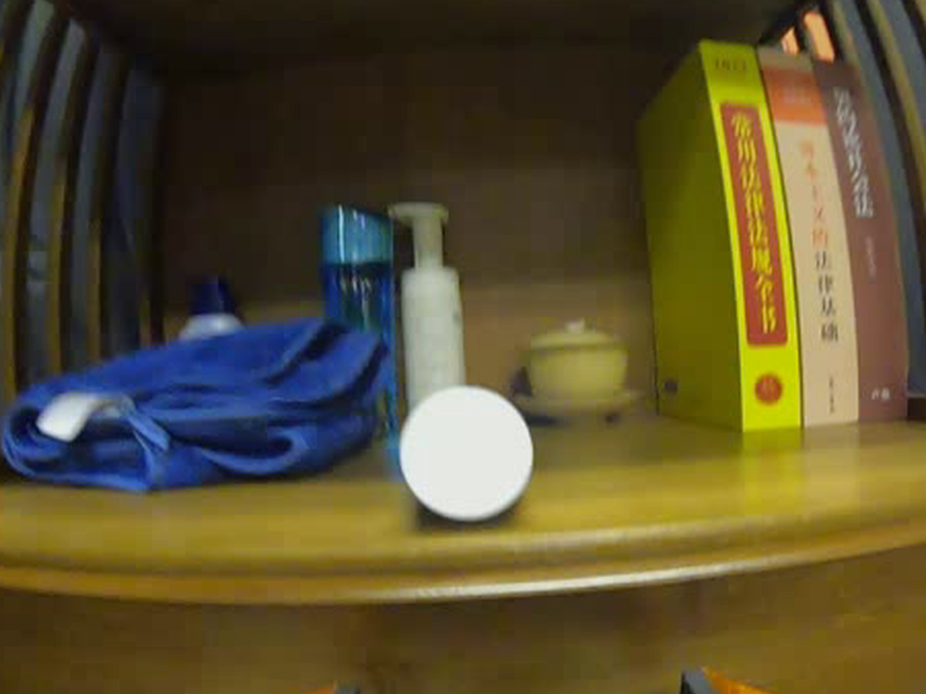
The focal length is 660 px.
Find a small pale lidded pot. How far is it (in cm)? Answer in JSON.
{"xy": [579, 363], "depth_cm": 46.4}
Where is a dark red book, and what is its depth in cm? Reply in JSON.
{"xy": [869, 248], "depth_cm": 38.1}
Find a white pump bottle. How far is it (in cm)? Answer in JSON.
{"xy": [429, 295], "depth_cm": 48.6}
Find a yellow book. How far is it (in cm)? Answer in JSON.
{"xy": [721, 248], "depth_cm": 39.4}
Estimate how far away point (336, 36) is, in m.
0.481
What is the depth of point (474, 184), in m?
0.538
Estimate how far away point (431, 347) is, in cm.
49.0
